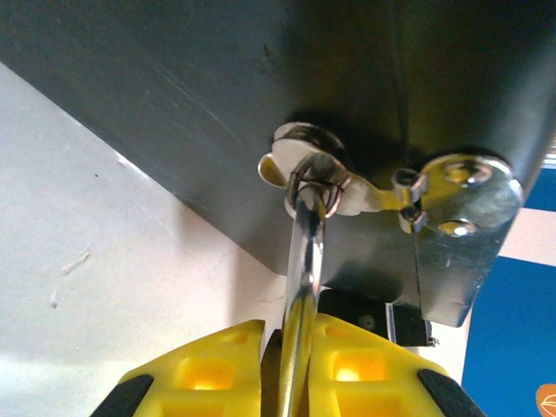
What is the distance between the shiny metal latch at pixel (456, 204) and the small padlock at pixel (304, 252), measured point to point in cm? Just the number.
3
What is the distance between point (397, 340) and point (530, 390), measured point to point in cm? Just the number.
55
What is the distance between point (488, 285) and point (235, 350), measured point to point in cm? Just the number.
70
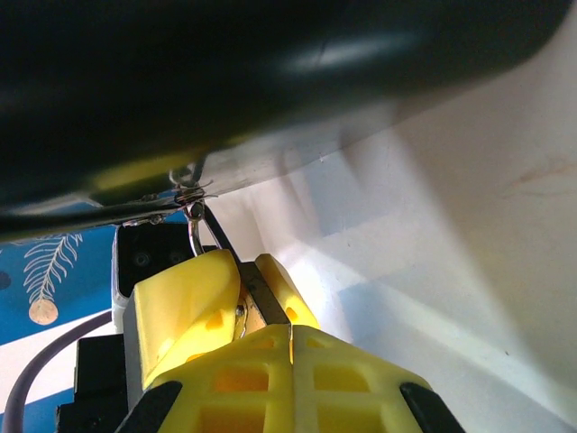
What is the distance between the thin silvery-grey metal key at pixel (261, 302) and point (407, 312), measured point to point in cm? Just the number.
5
What is the distance between point (495, 322) and point (50, 401), measured point to point in cm? Just the number.
86
What is the distance between point (355, 349) and point (32, 336), measured point to point in cm? Just the number.
78
